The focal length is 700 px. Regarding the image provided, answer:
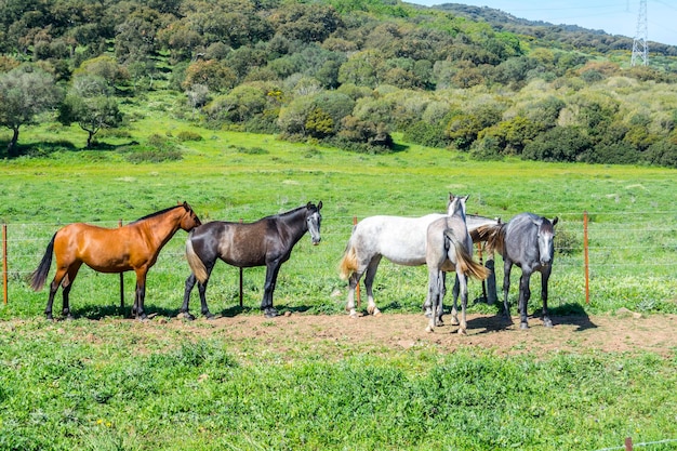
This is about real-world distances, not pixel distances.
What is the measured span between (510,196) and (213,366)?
85.5 ft

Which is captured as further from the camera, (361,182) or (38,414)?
(361,182)

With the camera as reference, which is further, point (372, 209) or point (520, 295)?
point (372, 209)

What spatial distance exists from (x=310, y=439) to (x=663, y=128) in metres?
59.8

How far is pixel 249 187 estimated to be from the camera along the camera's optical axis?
3550cm

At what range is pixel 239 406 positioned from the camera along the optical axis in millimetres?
7742

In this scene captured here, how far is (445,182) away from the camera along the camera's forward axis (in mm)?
40062

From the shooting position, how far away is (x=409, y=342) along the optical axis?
10.6 metres

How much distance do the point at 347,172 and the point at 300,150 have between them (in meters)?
11.1

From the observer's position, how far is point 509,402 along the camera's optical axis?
7816mm

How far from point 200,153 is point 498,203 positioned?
91.3ft

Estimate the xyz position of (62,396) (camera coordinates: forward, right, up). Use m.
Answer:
(8.04, -3.19, -1.98)

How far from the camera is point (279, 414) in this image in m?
7.48

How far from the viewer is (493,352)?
33.0 feet

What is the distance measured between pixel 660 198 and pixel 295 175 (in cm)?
1971

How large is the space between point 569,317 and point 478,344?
2665 mm

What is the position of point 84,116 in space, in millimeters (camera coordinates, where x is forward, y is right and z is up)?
(55094, -20096, 8656)

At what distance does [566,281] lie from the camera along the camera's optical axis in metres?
15.1

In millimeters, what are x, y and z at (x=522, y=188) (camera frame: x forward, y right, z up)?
(36219, 9606, 1916)

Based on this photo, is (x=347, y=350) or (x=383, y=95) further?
(x=383, y=95)

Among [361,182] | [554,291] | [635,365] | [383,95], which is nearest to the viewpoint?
[635,365]

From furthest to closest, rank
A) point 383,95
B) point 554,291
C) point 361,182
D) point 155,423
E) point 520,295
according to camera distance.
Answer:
point 383,95, point 361,182, point 554,291, point 520,295, point 155,423

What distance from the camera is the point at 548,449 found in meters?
6.59
